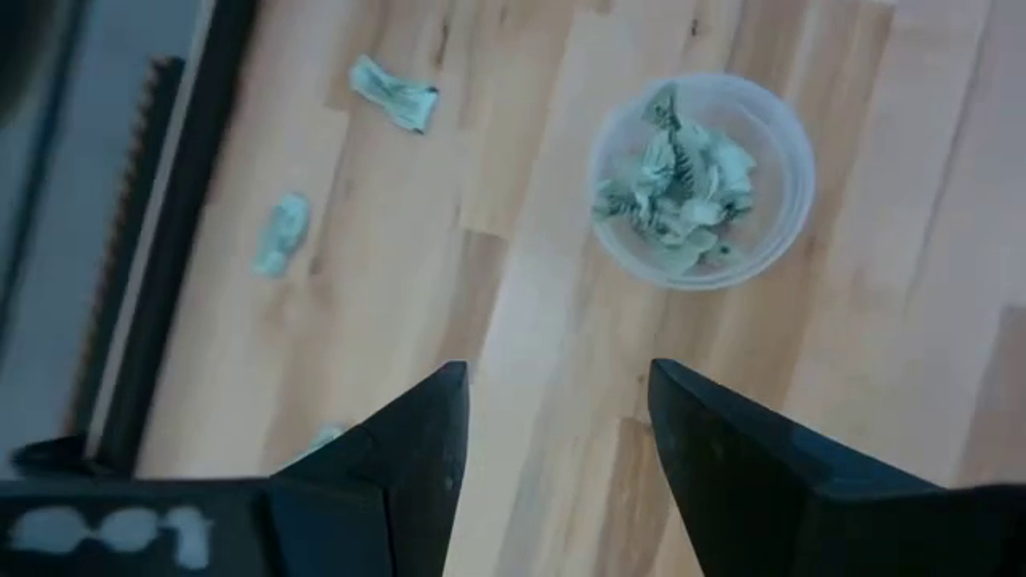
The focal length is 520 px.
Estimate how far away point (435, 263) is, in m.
0.330
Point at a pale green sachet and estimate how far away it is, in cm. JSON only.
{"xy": [407, 98], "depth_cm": 33.4}
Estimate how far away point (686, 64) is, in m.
0.305
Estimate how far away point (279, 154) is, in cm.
35.7
